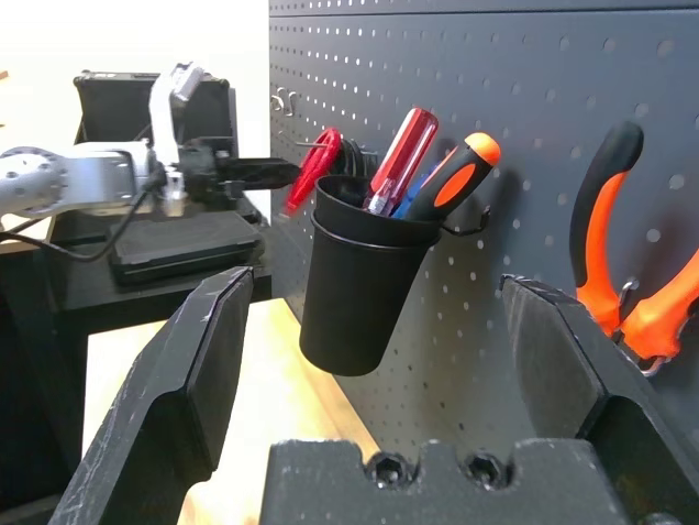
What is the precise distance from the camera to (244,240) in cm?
100.1

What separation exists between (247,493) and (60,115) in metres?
1.377

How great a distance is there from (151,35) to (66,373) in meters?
1.108

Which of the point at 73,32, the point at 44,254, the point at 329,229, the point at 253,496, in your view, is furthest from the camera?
the point at 73,32

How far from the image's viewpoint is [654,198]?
0.634ft

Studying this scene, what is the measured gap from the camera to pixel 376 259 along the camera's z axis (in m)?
0.251

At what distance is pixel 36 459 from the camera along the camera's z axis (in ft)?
2.967

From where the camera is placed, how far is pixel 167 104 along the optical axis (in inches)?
15.65

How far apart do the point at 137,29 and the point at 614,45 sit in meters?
1.491

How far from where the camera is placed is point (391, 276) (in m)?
0.261

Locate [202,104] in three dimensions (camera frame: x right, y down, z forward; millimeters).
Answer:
(-480, -518, 1410)

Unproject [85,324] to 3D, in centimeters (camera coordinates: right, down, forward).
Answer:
(-51.6, 12.0, 83.8)

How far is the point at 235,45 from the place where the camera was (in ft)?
4.744

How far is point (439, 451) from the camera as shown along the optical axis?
0.063m

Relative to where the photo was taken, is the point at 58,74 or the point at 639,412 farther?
the point at 58,74

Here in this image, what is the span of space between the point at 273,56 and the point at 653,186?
0.545m

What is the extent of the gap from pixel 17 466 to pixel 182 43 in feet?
4.061

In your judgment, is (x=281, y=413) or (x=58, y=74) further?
(x=58, y=74)

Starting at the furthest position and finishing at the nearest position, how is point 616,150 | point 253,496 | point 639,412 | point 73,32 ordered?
point 73,32, point 253,496, point 616,150, point 639,412

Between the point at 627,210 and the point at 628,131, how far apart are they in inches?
2.12

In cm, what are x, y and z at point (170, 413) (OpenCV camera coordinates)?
(-3.3, 2.7, 7.9)

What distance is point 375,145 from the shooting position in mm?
395

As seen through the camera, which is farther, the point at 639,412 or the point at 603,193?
the point at 603,193
